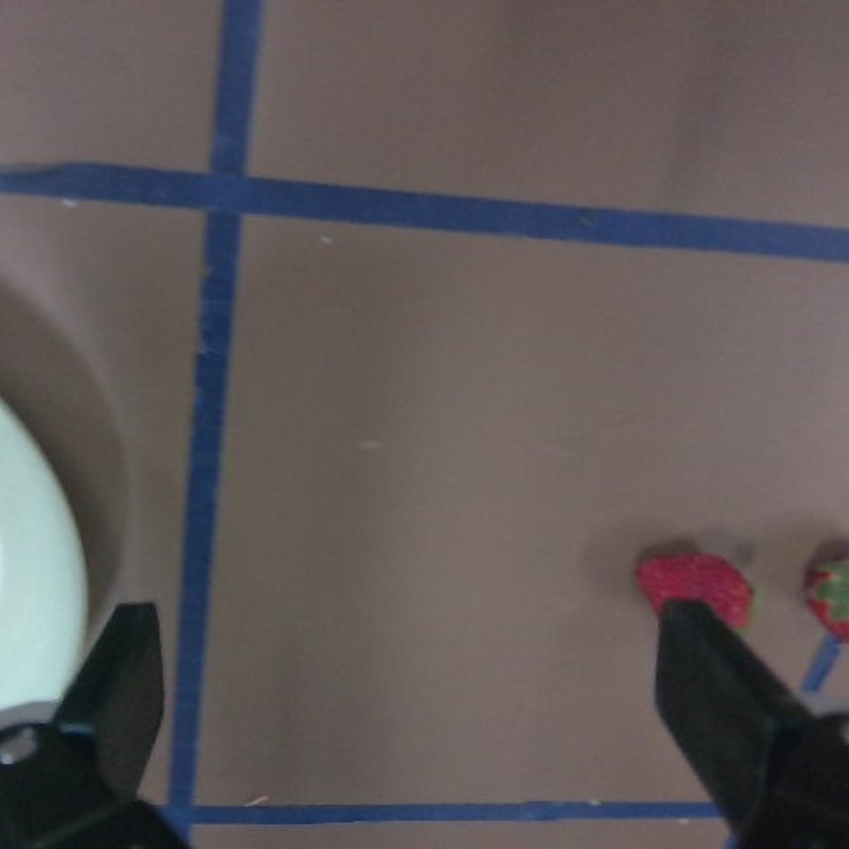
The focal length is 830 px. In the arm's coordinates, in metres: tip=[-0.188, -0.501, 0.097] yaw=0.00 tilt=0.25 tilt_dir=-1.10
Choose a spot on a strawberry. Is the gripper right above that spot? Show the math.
Strawberry: at (708, 579)
Going straight down, the gripper lands at: (353, 412)
Gap right in the picture: about 0.113 m
Gap up in the picture: about -0.058 m
Picture right, in the arm's axes = (cos(yaw), sin(yaw)) = (cos(0.00), sin(0.00)) = (1.000, 0.000)
Picture up, in the arm's axes = (-sin(yaw), cos(yaw)) = (0.000, 1.000)
Move = gap right * picture right + gap up * picture up = 0.113 * (1.000, 0.000) + (-0.058) * (0.000, 1.000) = (0.113, -0.058) m
New position = tip + move = (-0.188, -0.501) + (0.113, -0.058) = (-0.075, -0.559) m
Length of the move = sqrt(0.113^2 + (-0.058)^2) = 0.127 m
Lined up (within 0.02 m)? 0.127 >= 0.02, so no
